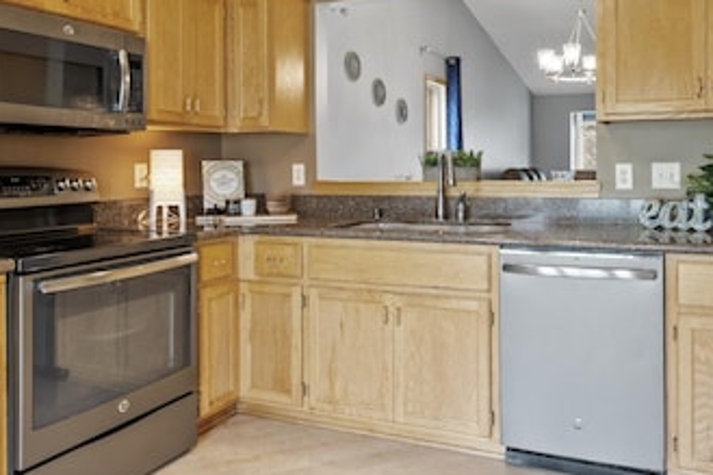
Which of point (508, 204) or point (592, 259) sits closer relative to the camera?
point (592, 259)

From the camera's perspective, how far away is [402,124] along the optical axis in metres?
6.44

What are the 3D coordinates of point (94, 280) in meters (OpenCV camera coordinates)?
(-0.87, 0.14, 2.58)

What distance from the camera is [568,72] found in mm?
6502

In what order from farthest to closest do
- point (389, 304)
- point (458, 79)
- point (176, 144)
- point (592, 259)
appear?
point (458, 79)
point (176, 144)
point (389, 304)
point (592, 259)

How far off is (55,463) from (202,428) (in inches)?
33.2

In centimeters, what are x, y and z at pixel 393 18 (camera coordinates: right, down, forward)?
(32, -190, 614)

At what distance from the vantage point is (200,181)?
406 centimetres

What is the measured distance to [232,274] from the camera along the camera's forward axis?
3419 millimetres

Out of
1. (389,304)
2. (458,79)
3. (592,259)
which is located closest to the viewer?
(592,259)

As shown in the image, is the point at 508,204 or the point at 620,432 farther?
the point at 508,204

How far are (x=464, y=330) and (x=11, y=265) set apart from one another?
5.26ft

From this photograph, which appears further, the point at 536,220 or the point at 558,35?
the point at 558,35

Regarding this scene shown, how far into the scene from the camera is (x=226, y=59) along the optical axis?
12.3ft

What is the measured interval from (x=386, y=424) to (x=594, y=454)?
2.91ft

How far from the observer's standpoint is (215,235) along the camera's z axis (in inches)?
129

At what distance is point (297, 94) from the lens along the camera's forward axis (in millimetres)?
3824

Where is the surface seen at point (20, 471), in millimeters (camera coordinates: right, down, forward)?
(-1008, 701, 2427)

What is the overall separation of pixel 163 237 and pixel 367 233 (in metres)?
0.81

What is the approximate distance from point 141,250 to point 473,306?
1273 mm

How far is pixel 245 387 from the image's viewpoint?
3491 millimetres

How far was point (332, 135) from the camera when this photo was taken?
206 inches

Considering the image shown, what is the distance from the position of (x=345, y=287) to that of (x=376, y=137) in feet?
9.93
